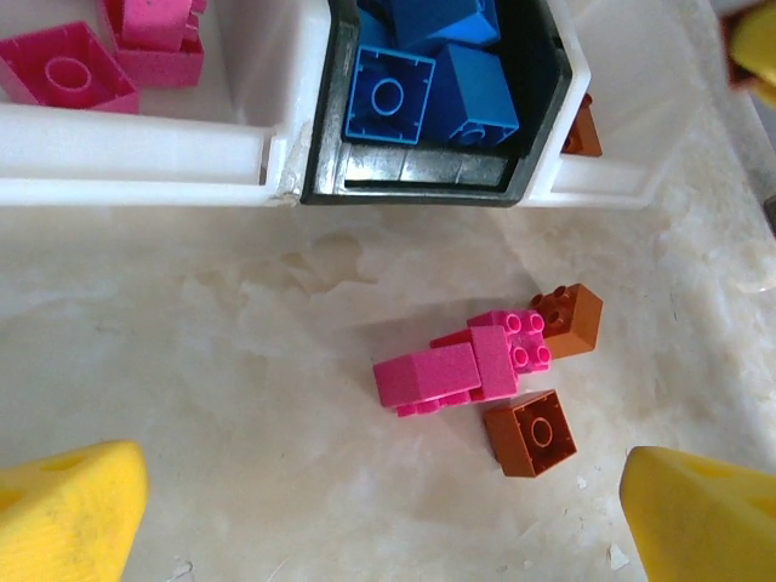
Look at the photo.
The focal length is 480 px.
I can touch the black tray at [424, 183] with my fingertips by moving 2 cm right, 2 cm up and 14 cm forward.
